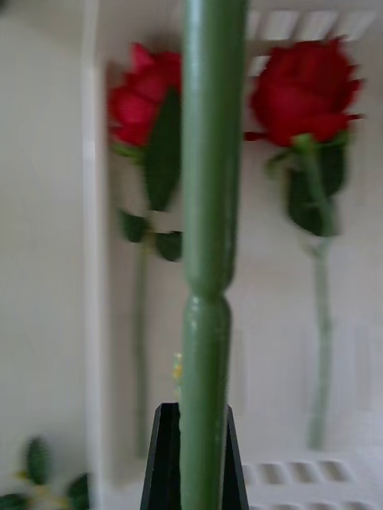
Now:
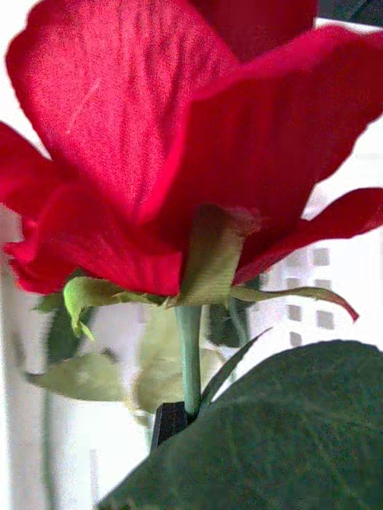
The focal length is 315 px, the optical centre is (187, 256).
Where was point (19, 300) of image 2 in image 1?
[118, 178]
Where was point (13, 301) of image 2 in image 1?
[113, 179]
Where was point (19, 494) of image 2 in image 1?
[112, 363]
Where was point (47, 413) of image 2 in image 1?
[139, 289]
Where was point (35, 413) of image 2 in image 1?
[128, 289]
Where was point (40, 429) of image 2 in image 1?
[132, 305]
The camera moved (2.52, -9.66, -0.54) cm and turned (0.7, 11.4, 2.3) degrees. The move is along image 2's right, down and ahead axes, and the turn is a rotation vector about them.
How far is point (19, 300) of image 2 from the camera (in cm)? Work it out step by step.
Same point in image 1: (118, 178)
Lens distortion: small
With the camera's turn undone = (118, 178) rotated by (-0.7, -11.4, -2.3) degrees = (45, 181)
Parallax in y = 181 - 300 = -119 px
Pixels from centre = 181 - 256 = -75 px
Depth = (focal length * move down - pixels from centre * move ahead) / parallax = (315 * (-9.66) - (-75) * (-0.54)) / (-119) = (-3042.9 - 40.5) / (-119) = -3083.4 / (-119) = 25.9 cm
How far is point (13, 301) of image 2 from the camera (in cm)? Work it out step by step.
Same point in image 1: (113, 179)
Lens distortion: small
With the camera's turn undone = (113, 179) rotated by (-0.7, -11.4, -2.3) degrees = (40, 182)
Parallax in y = 182 - 301 = -119 px
Pixels from centre = 182 - 256 = -74 px
Depth = (focal length * move down - pixels from centre * move ahead) / parallax = (315 * (-9.66) - (-74) * (-0.54)) / (-119) = (-3042.9 - 39.96) / (-119) = -3082.86 / (-119) = 25.9 cm
